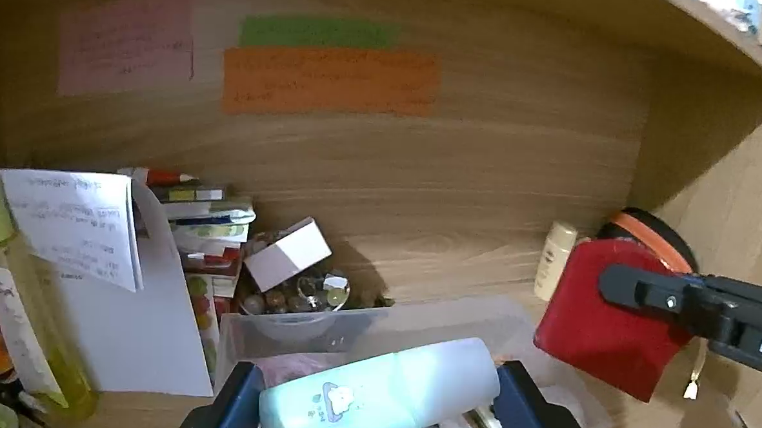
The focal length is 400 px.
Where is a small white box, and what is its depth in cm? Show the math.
Position in the image: (302, 246)
Edges: (251, 274), (321, 234)
Span in the image = √((321 − 251)² + (274 − 234)²) = 81 px
True span ≈ 7.1 cm
Depth = focal length × true span ÷ span in the image = 400 × 7.1 ÷ 81 = 35.1 cm
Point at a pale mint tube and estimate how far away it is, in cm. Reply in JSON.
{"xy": [392, 394], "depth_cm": 10.4}
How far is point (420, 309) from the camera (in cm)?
33.1
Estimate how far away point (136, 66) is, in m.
0.280
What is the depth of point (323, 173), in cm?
38.4
